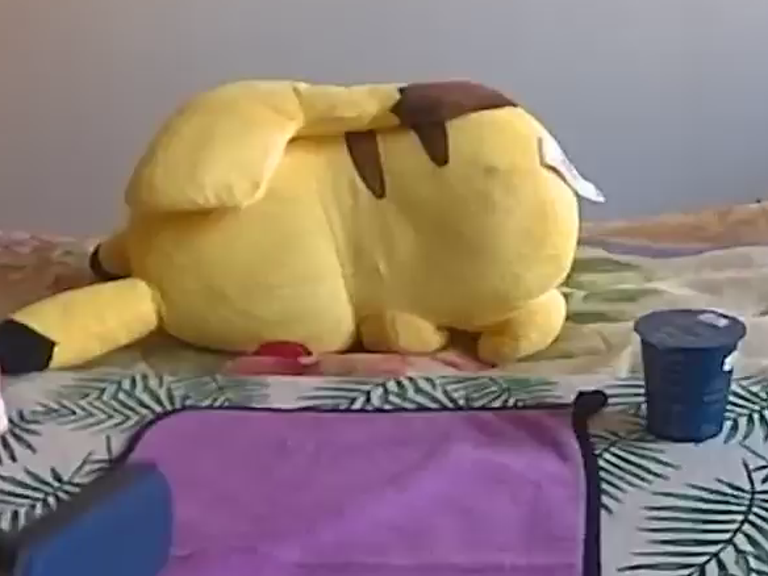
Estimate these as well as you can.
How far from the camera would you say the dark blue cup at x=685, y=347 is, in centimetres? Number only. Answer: 52.6
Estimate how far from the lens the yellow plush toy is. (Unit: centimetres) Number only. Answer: 73.4
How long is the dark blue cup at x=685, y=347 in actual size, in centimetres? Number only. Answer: 7.7
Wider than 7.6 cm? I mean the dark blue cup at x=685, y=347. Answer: No.
